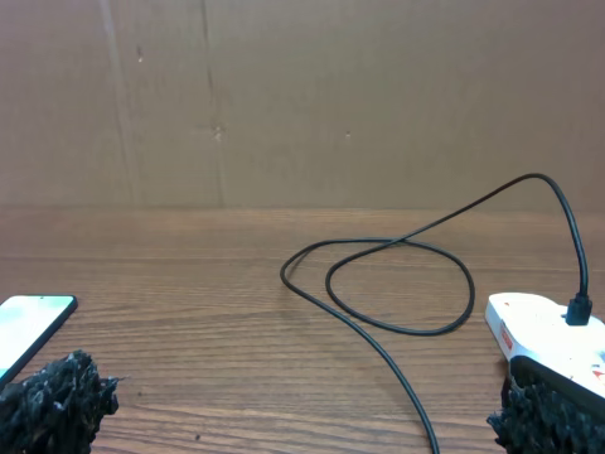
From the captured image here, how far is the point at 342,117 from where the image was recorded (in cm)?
57.8

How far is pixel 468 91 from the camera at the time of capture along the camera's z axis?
21.59 inches

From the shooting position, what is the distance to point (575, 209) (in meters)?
0.60

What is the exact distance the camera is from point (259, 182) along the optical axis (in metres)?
0.63

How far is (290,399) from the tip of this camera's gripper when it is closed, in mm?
238

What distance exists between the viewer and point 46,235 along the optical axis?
1.900ft

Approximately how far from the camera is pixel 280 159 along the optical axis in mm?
610

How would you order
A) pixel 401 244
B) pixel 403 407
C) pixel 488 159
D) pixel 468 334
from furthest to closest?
pixel 488 159 > pixel 401 244 > pixel 468 334 > pixel 403 407

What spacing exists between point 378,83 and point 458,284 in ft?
0.95

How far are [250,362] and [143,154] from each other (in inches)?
16.11

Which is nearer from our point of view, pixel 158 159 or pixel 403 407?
pixel 403 407

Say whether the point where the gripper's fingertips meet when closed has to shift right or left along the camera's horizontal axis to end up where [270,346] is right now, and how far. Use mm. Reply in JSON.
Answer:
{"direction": "left", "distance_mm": 29}

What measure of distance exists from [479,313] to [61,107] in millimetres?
627

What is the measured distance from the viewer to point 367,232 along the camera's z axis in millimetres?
554

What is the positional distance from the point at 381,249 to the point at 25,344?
384mm

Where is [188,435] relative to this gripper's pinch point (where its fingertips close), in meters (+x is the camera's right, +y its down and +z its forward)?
(-0.081, 0.112, 0.192)

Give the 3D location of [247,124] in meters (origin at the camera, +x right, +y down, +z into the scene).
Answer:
(-0.079, -0.149, 0.593)

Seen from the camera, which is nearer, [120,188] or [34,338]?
[34,338]

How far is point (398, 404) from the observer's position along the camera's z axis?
12.00 inches

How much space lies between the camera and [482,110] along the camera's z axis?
0.56 metres

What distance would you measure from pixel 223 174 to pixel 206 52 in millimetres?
174

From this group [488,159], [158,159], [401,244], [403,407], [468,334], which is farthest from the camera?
[158,159]

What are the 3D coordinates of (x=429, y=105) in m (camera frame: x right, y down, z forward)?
(0.175, -0.168, 0.560)

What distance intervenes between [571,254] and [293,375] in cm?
37.4

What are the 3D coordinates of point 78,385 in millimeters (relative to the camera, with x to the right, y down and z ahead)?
(-46, 32, 84)

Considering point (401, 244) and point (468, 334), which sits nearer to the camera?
point (468, 334)

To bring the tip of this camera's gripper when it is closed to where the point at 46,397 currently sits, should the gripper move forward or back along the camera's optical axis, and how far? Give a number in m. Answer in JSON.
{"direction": "back", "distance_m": 0.022}
